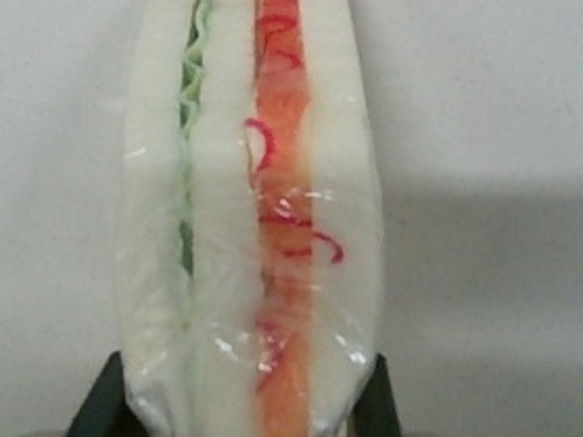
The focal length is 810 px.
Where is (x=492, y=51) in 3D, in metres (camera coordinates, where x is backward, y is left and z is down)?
(-0.205, -0.052, -0.043)

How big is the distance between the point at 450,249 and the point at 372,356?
0.268 feet

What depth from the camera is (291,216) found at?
0.481 feet

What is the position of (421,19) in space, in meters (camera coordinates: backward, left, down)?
(-0.204, -0.033, -0.051)

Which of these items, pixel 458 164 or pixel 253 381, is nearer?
pixel 253 381

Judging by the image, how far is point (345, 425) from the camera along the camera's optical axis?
0.137m

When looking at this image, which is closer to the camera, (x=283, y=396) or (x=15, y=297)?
(x=283, y=396)

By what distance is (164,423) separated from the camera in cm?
13.5

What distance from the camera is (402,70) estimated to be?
0.679 feet

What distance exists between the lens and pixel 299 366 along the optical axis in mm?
136

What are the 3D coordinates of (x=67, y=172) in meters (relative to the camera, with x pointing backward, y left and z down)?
(-0.216, 0.059, -0.013)

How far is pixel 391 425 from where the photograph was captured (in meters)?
0.134

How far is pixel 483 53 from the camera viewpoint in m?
0.205

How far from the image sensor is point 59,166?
21.6 centimetres

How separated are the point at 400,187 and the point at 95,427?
10.8 centimetres

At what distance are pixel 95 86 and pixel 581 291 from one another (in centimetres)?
14.0

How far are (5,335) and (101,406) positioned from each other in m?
0.097

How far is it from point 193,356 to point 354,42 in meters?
0.076

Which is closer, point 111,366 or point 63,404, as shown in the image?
point 111,366

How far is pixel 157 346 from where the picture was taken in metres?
0.139

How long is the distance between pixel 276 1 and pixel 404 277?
0.265 feet
